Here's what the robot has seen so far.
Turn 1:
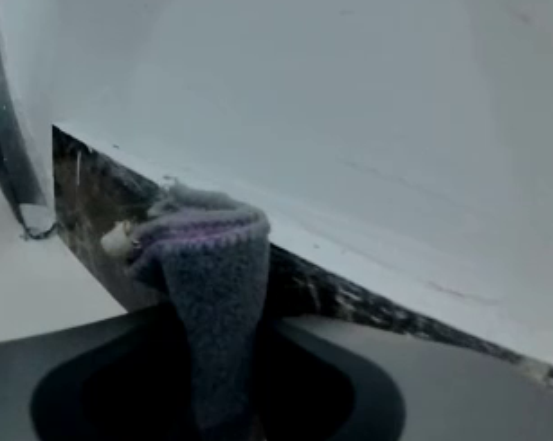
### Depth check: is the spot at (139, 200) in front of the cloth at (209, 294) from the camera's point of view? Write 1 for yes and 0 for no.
0

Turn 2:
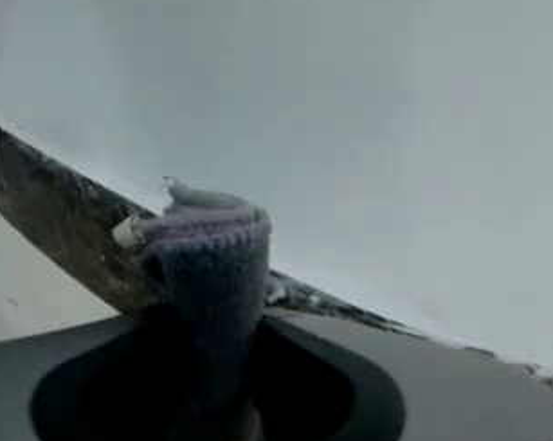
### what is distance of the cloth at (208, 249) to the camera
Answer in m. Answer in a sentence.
The depth at the cloth at (208, 249) is 0.076 m.

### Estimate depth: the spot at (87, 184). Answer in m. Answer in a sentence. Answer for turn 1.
The distance between the lens and the spot at (87, 184) is 0.174 m.

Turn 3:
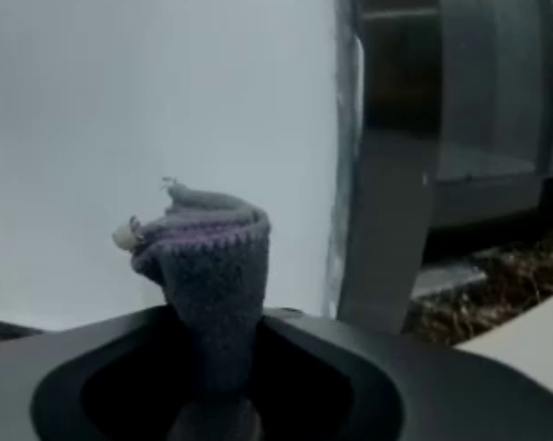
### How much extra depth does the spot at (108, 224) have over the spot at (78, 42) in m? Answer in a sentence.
In this image, the spot at (108, 224) is behind the spot at (78, 42) by roughly 0.060 m.

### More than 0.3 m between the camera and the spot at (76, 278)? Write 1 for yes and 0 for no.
0

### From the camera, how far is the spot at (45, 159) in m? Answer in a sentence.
In this image, the depth of the spot at (45, 159) is roughly 0.152 m.

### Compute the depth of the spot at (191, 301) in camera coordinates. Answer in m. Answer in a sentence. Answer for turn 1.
Along the camera's viewing axis, the spot at (191, 301) is 0.086 m out.

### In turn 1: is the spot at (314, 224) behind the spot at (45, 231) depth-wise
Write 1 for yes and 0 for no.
0

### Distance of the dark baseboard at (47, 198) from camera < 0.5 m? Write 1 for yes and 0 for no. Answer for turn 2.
1

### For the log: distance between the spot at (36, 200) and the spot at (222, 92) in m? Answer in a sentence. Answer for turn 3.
The distance of the spot at (36, 200) from the spot at (222, 92) is about 0.172 m.

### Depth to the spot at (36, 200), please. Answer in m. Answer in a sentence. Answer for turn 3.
The distance between the lens and the spot at (36, 200) is 0.163 m.

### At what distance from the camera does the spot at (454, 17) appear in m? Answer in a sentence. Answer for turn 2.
The spot at (454, 17) sits 0.097 m from the camera.

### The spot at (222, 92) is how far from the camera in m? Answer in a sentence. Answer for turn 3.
The depth at the spot at (222, 92) is 0.165 m.

